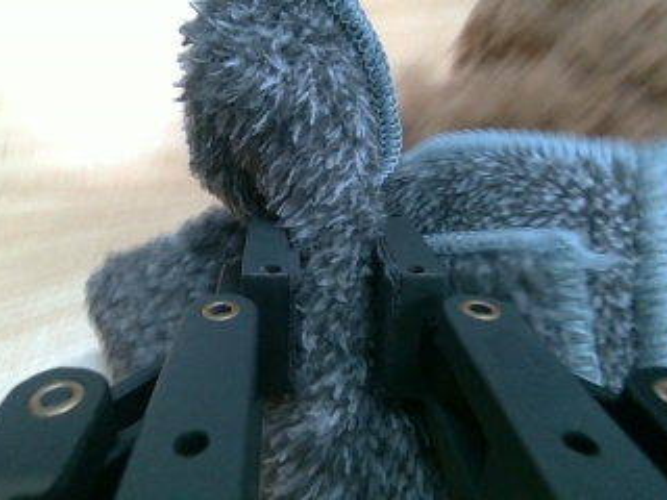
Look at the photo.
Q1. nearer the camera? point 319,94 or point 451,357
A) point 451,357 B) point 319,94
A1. A

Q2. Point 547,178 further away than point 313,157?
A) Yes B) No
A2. A

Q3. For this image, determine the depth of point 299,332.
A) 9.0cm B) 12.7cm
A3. A

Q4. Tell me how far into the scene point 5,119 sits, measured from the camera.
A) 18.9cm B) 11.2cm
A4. A

